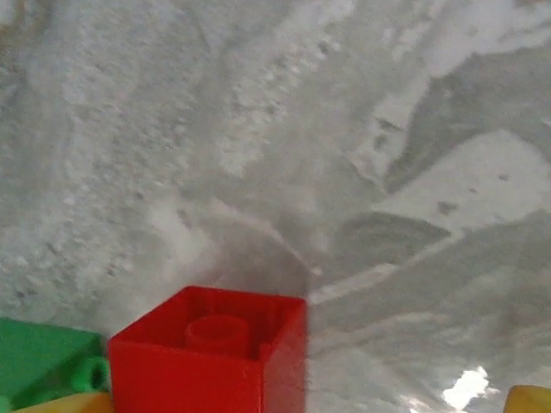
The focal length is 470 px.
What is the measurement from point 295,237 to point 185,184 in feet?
0.10

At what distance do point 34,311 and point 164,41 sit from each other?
8.2 cm

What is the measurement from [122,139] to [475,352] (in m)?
0.10

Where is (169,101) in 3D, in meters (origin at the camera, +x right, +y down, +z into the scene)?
(-0.024, -0.024, 0.111)

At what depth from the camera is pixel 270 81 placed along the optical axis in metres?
0.10

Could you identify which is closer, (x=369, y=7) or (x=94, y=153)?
(x=369, y=7)

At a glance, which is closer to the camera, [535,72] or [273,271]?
[535,72]

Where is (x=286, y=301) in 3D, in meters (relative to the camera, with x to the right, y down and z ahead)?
(0.003, 0.022, 0.109)

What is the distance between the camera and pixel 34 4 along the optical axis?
116 millimetres

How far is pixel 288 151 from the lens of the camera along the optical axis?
0.349ft

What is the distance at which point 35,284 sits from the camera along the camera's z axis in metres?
0.13

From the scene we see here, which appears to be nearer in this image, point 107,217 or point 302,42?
point 302,42

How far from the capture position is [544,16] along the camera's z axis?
0.289 ft

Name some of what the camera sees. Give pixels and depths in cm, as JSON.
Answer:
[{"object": "red brick", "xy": [214, 409], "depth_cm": 8.7}]

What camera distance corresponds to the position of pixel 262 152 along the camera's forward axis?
108mm

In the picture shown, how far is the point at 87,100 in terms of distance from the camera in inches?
4.61

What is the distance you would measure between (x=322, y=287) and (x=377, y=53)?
0.174 ft

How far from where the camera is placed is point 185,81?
0.11 metres
